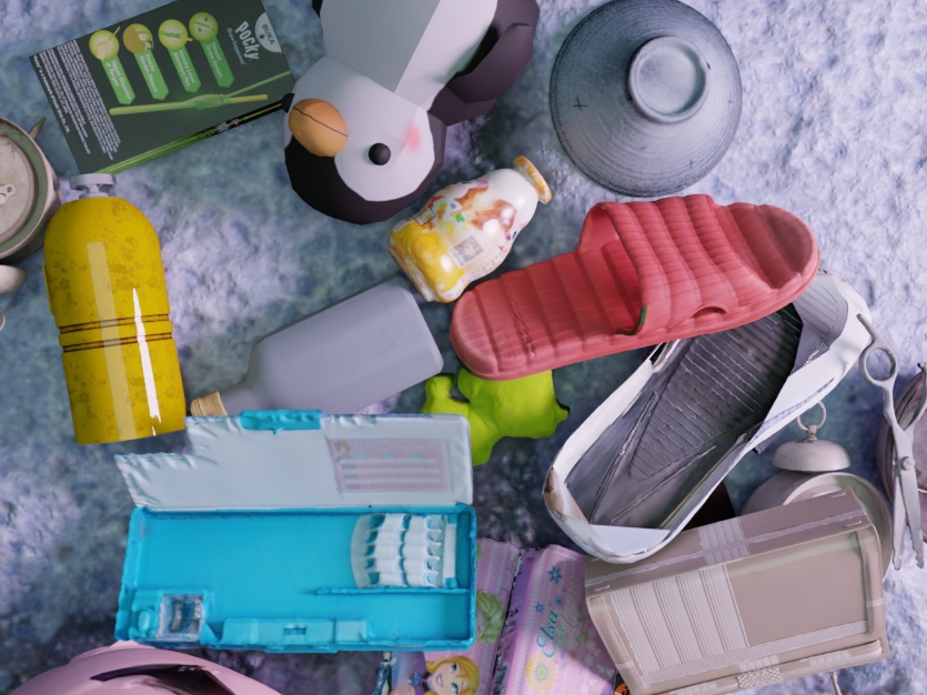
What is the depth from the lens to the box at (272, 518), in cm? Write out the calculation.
Opposite edges: (128, 531), (475, 531)
True span across the view ≈ 22.3 cm
Apparent span = 475 - 128 = 347 px
Focal length ≈ 1020 px
Depth = focal length · true span / apparent span = 1020 · 22.3 / 347 = 65.6 cm
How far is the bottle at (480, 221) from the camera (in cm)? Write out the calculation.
Opposite edges: (406, 276), (541, 173)
True span across the view ≈ 11.1 cm
Apparent span = √((541 - 406)² + (276 - 173)²) = 170 px
Depth = focal length · true span / apparent span = 1020 · 11.1 / 170 = 66.6 cm
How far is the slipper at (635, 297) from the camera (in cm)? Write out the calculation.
Opposite edges: (449, 328), (816, 242)
True span across the view ≈ 24.6 cm
Apparent span = √((816 - 449)² + (328 - 242)²) = 377 px
Depth = focal length · true span / apparent span = 1020 · 24.6 / 377 = 66.6 cm
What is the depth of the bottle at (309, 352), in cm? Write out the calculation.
Opposite edges: (191, 413), (419, 306)
True span across the view ≈ 16.7 cm
Apparent span = √((419 - 191)² + (413 - 306)²) = 252 px
Depth = focal length · true span / apparent span = 1020 · 16.7 / 252 = 67.6 cm
